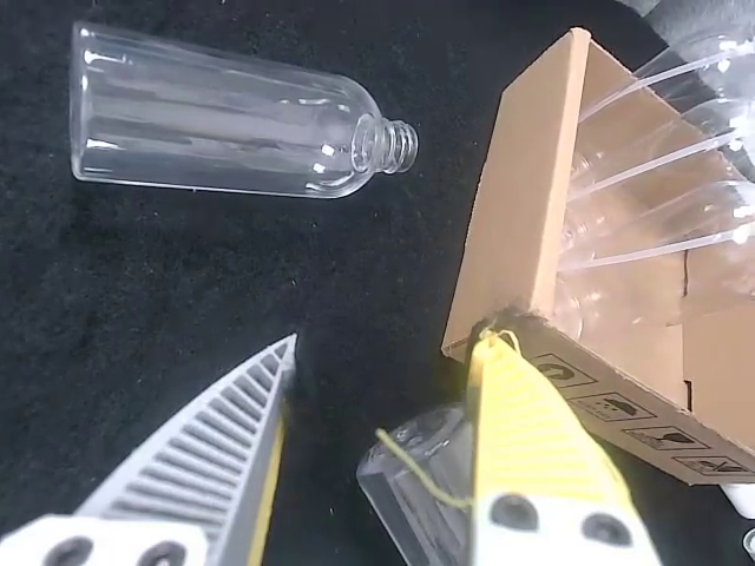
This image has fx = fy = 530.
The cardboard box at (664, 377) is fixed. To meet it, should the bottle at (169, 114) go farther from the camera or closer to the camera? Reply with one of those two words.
farther
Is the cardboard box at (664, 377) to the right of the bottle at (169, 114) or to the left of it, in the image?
right
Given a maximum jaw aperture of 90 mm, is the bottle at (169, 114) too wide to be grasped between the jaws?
no
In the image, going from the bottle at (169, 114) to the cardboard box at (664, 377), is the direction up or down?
down
